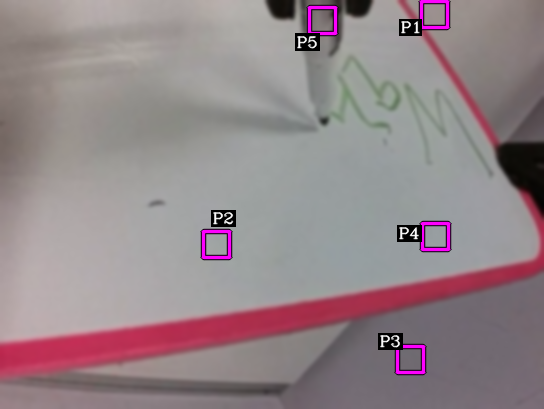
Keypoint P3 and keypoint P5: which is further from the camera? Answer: Keypoint P3
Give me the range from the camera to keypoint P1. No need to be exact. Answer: 16 inches
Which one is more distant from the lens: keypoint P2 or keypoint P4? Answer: Keypoint P4
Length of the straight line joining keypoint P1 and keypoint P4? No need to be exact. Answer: 13 inches
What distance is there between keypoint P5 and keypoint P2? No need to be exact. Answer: 2 inches
